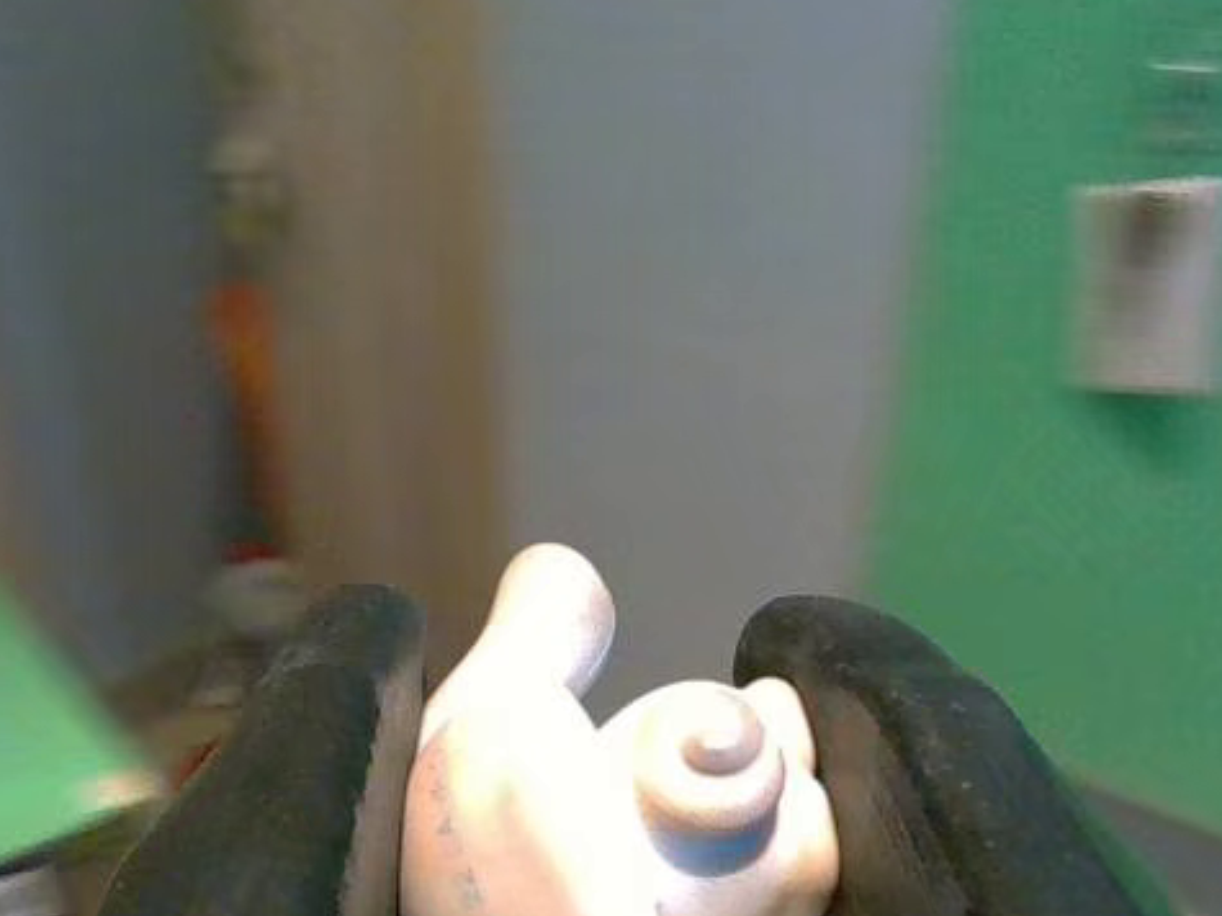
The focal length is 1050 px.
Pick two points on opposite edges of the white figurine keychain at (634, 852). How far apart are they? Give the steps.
Real size ≈ 3.2 cm
Endpoints: (402, 852), (834, 852)
Size in the image = 834 − 402 = 432 px
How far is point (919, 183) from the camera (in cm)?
46.8
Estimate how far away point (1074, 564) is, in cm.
46.2
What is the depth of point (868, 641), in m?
0.08
